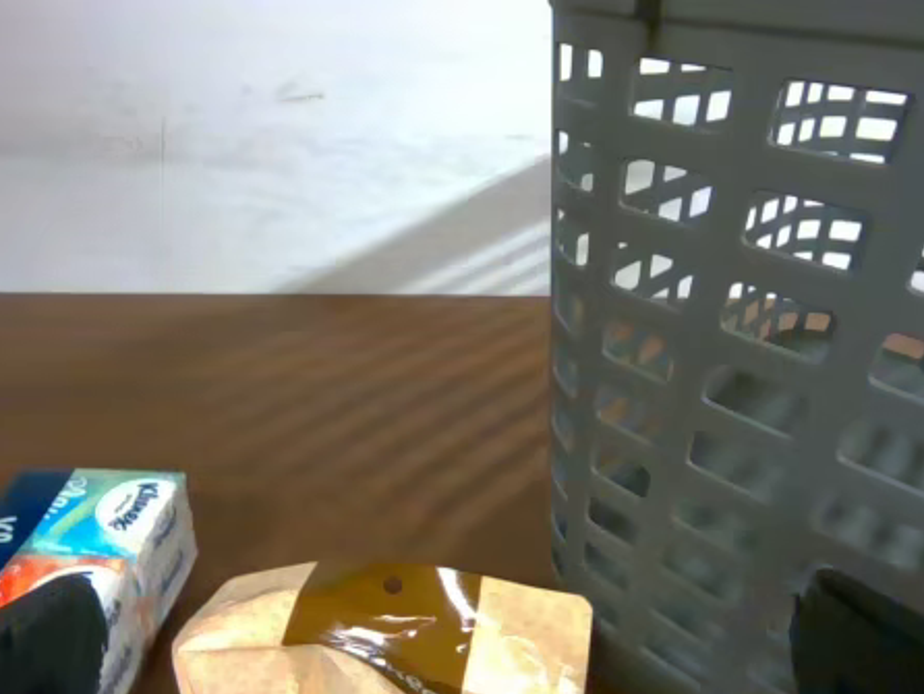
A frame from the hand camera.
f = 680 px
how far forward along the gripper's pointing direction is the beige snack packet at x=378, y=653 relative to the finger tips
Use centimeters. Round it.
10 cm ahead.
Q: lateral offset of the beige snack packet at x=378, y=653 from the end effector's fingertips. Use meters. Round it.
0.03 m to the left to line up with the beige snack packet at x=378, y=653.
